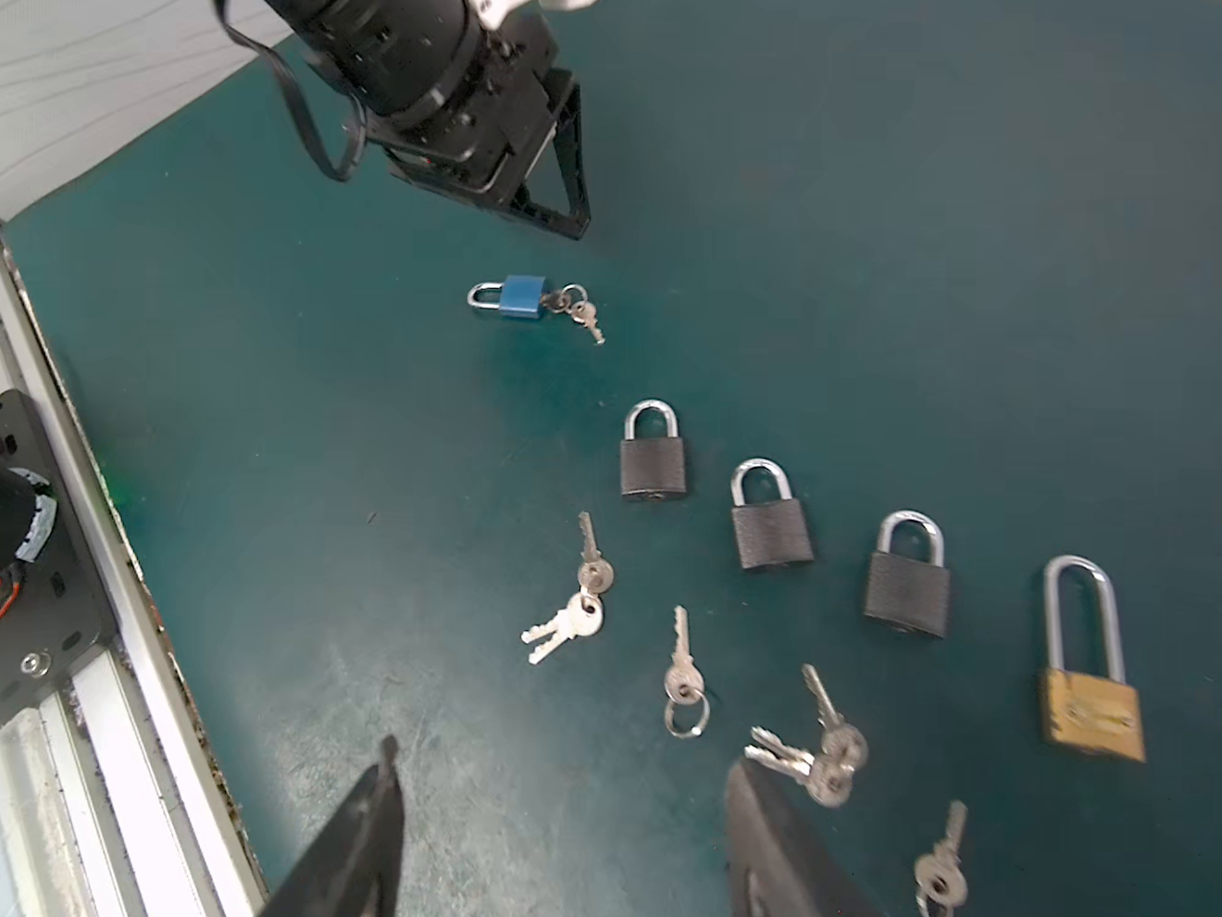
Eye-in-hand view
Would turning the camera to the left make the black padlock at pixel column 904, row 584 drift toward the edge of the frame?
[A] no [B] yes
[B]
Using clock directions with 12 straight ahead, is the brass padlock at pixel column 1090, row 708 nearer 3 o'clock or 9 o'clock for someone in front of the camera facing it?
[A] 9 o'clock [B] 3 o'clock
[A]
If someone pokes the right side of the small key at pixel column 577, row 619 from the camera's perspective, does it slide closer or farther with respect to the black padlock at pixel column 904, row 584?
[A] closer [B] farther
[B]
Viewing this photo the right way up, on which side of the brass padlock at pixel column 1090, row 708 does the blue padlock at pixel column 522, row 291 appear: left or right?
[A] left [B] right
[A]
